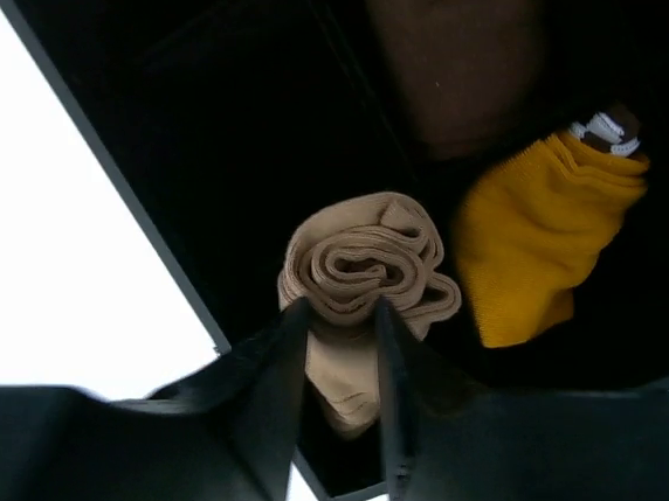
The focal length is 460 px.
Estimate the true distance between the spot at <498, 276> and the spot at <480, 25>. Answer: 0.086 m.
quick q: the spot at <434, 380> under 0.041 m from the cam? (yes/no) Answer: No.
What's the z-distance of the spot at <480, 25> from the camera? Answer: 0.146 m.
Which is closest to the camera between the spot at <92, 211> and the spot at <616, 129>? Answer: The spot at <616, 129>.
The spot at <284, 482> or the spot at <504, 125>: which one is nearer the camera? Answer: The spot at <284, 482>.
